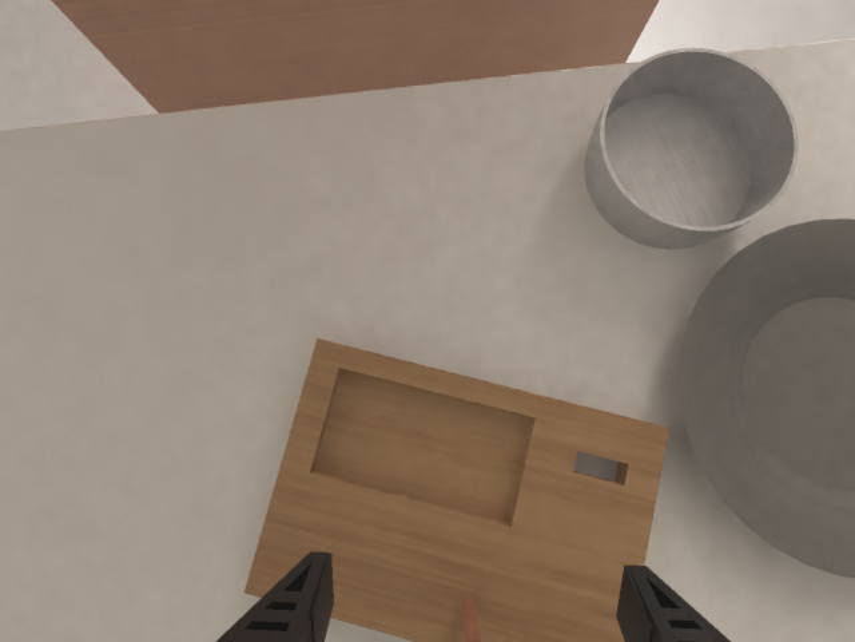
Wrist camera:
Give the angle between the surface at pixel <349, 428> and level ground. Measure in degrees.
0 degrees

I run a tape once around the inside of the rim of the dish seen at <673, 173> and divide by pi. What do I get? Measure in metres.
0.079 m

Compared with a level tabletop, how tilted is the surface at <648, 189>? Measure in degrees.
0 degrees

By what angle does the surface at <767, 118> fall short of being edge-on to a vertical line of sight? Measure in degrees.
2 degrees

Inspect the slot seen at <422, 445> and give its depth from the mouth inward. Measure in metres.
0.008 m

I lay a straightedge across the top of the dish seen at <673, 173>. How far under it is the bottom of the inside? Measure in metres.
0.029 m

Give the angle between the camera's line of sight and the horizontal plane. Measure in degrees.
81 degrees

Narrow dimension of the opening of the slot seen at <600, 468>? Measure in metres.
0.009 m

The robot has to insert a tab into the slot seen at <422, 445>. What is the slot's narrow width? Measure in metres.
0.046 m

